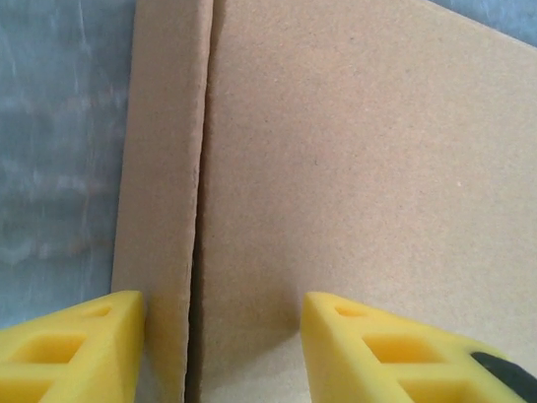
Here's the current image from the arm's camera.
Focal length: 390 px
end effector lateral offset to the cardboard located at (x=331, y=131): 2.7 cm to the right
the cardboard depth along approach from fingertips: 2.3 cm
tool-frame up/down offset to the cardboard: 3.8 cm up
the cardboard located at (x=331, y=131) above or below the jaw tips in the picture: above
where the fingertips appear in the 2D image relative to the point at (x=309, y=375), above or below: above
